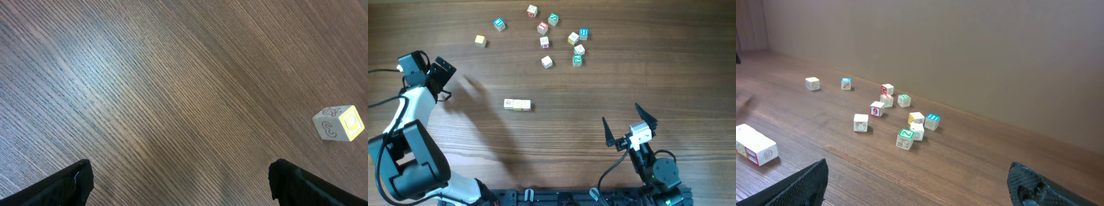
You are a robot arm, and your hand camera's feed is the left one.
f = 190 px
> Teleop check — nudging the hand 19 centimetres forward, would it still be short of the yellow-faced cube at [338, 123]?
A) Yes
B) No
B
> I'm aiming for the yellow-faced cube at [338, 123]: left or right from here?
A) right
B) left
A
